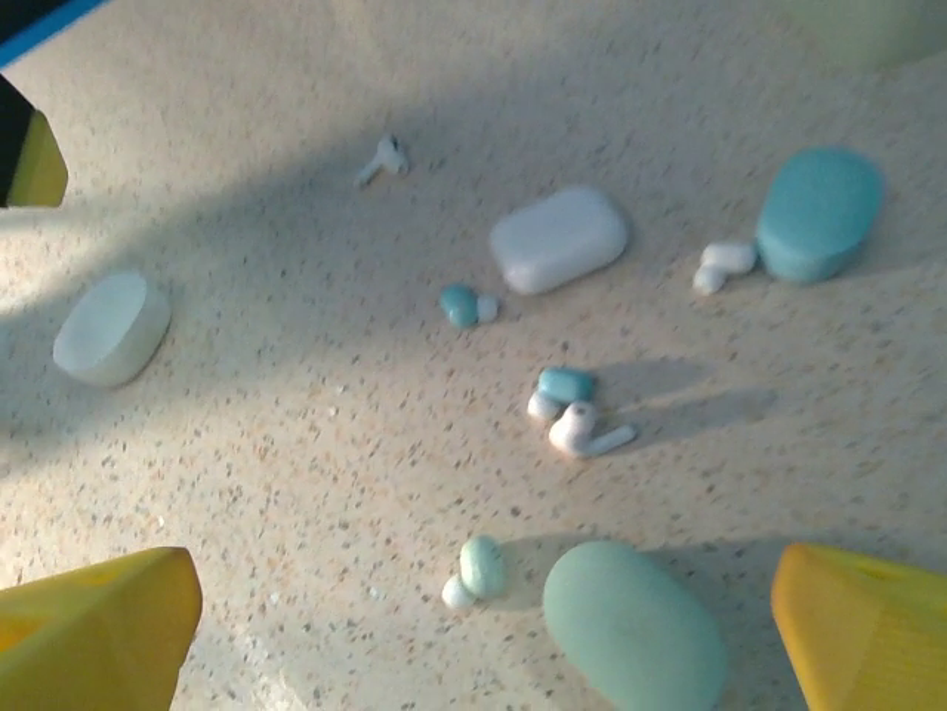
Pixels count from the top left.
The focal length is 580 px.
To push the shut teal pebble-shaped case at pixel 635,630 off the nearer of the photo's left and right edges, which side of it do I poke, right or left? Left.
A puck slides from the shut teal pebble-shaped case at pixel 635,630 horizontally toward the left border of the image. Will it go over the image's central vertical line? Yes.
